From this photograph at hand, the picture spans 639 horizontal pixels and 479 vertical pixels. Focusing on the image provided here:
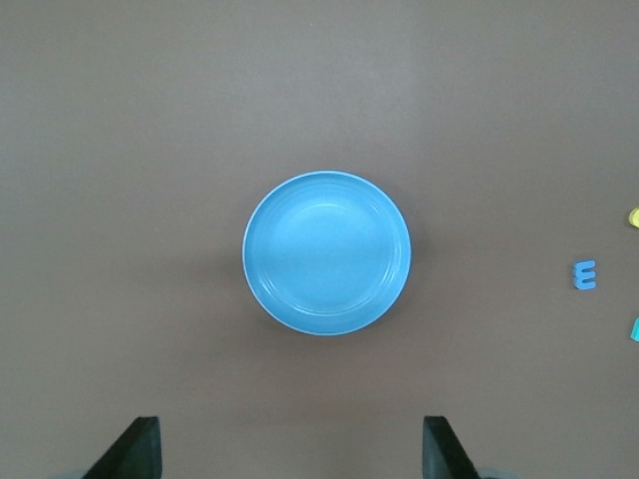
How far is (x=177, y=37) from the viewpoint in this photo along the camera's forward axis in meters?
0.504

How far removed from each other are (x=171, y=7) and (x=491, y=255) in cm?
46.8

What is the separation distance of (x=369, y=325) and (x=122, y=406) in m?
0.344

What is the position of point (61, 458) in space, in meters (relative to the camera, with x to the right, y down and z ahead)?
(-0.353, 0.300, 0.593)

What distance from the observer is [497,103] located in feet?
1.702

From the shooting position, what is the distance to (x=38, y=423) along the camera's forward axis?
58.4 cm

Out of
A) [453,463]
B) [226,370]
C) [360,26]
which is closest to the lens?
[453,463]

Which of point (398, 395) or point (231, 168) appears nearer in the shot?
point (231, 168)

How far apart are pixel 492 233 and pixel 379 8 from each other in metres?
0.291

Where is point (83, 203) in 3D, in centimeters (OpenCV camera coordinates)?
(-28.3, -4.2, 53.4)

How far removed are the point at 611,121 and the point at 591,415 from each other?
0.383 m

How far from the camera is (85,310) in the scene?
55.7 centimetres

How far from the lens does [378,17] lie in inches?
19.77

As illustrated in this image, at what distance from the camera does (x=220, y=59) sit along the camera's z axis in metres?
0.508

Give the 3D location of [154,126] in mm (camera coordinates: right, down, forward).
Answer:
(-191, -130, 520)

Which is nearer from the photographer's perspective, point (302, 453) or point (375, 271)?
point (375, 271)

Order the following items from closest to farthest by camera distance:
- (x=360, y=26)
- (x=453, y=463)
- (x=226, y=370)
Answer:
1. (x=453, y=463)
2. (x=360, y=26)
3. (x=226, y=370)

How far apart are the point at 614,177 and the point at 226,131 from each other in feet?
1.525

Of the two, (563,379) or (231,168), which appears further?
(563,379)

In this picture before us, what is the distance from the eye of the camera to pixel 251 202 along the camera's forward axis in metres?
0.535

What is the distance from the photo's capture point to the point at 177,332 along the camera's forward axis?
0.563 metres

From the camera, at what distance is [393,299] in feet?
1.733

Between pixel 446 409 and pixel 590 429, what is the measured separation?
0.202m
